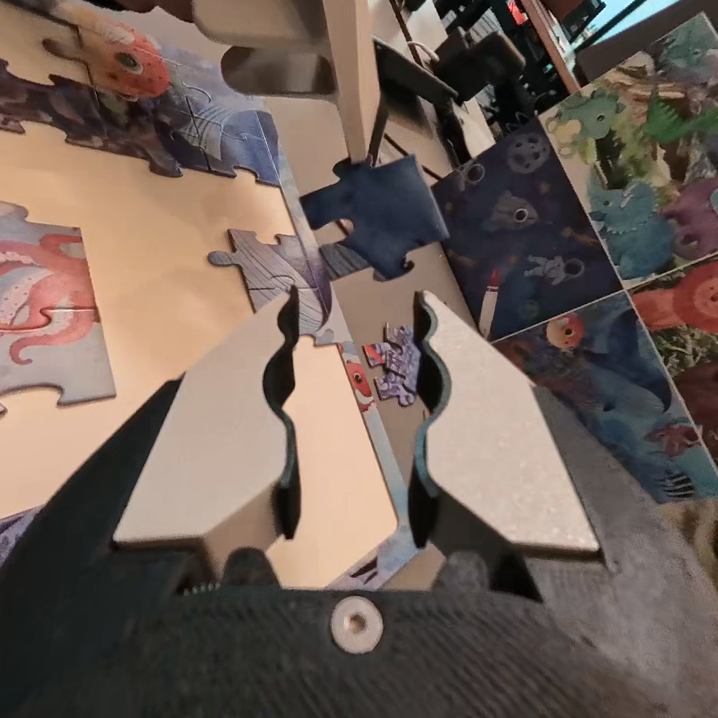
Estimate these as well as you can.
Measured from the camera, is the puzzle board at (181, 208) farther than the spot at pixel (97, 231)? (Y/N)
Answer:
Y
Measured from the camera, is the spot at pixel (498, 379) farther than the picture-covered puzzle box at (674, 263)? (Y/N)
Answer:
N
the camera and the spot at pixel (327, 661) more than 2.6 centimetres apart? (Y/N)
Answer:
Y
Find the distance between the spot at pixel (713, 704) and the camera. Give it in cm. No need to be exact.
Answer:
That's 5 centimetres.
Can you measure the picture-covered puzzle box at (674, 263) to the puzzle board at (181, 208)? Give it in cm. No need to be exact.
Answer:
roughly 32 centimetres
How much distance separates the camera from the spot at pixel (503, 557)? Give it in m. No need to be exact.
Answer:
Estimated at 0.07 metres.
